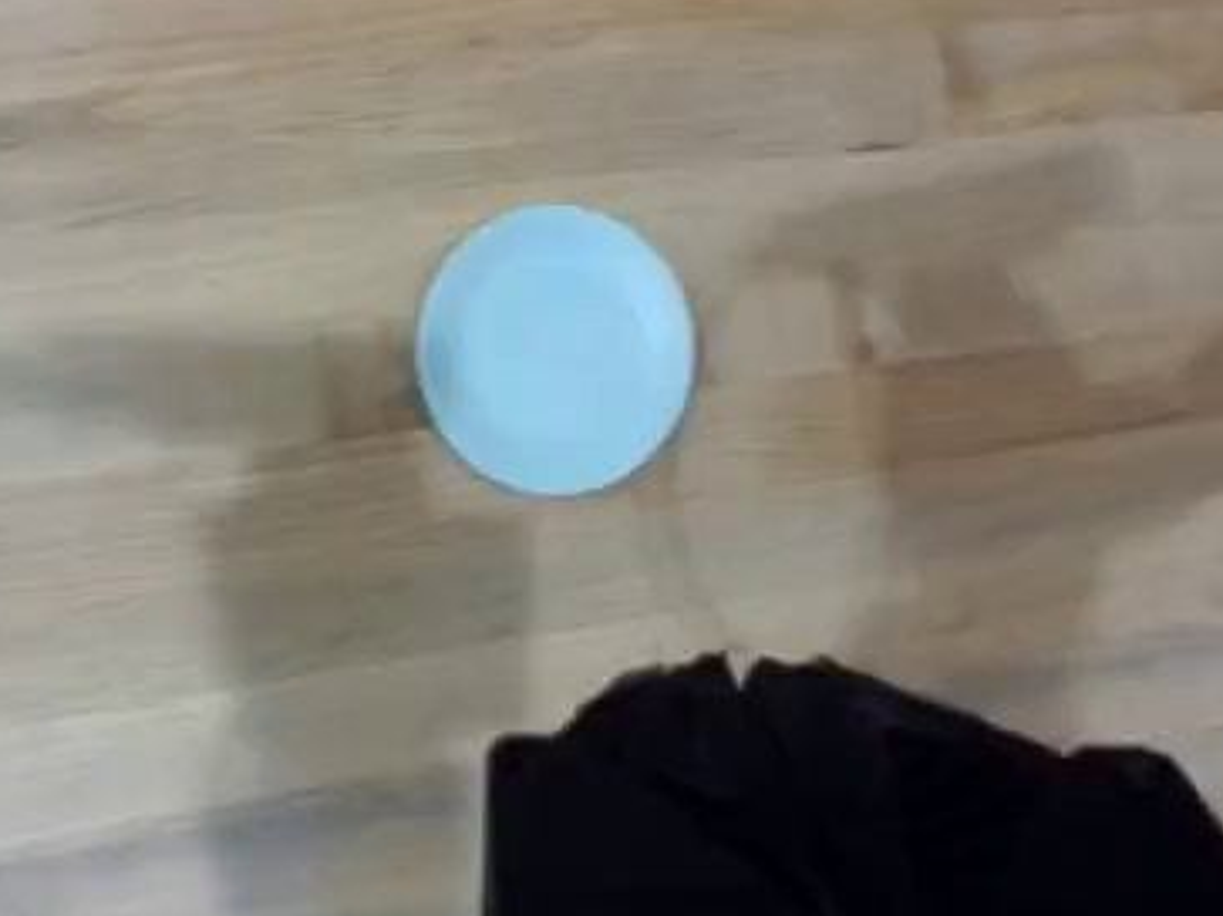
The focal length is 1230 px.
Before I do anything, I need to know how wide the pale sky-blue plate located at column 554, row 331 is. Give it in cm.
11.5 centimetres.
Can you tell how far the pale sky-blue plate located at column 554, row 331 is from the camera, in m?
0.497 metres.
